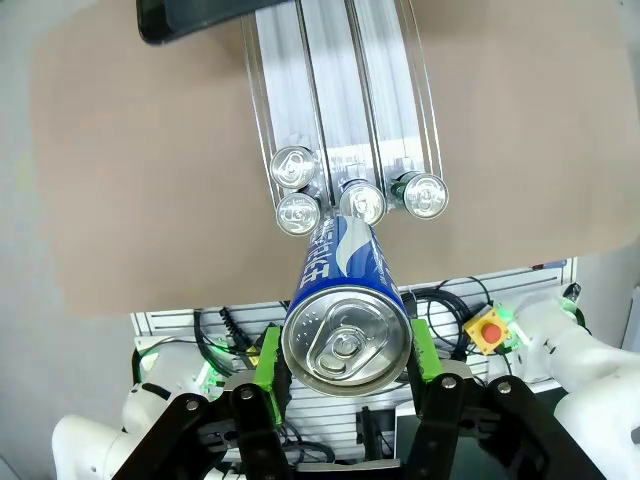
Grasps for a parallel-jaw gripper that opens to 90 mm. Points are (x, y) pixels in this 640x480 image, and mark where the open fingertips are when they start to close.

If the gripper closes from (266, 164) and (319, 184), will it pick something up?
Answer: Yes

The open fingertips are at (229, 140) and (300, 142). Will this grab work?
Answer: No

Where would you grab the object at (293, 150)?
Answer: [[288, 139], [302, 194]]

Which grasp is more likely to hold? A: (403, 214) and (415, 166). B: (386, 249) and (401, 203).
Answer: A

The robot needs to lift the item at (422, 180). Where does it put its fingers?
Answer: [[408, 220], [432, 166]]

